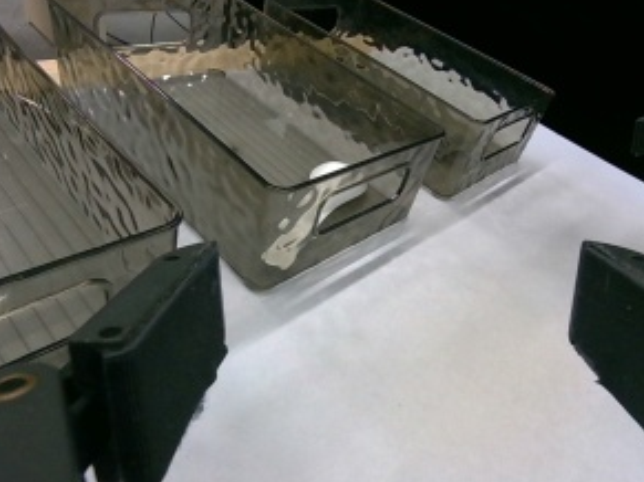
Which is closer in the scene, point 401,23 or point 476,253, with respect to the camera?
point 476,253

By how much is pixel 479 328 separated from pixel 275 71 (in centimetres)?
28.2

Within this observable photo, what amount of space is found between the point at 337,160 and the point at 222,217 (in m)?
0.158

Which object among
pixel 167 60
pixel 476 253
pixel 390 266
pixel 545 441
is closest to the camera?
pixel 545 441

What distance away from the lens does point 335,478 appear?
0.701ft

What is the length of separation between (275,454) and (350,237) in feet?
0.483

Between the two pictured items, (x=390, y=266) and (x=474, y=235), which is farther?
(x=474, y=235)

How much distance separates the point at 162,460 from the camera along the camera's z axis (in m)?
0.076

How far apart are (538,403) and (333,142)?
0.831 feet

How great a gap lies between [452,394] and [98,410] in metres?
0.223

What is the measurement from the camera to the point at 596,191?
1.568ft

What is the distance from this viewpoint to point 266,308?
0.278m

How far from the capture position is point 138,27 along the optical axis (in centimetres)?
40.9

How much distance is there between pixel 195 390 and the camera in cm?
8.9

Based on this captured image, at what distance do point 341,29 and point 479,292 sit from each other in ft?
1.258

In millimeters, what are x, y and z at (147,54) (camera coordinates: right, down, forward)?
(-152, -164, 429)

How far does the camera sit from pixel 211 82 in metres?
0.463

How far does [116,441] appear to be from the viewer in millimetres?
70

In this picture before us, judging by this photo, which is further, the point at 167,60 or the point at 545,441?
the point at 167,60

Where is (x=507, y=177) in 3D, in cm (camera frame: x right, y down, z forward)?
(18.2, -6.2, 45.6)

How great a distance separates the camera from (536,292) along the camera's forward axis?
0.336 m

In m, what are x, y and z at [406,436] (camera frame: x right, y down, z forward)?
(0.042, 0.097, 0.235)

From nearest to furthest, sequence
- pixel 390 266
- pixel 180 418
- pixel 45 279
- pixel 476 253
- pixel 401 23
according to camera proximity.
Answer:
pixel 180 418 < pixel 45 279 < pixel 390 266 < pixel 476 253 < pixel 401 23
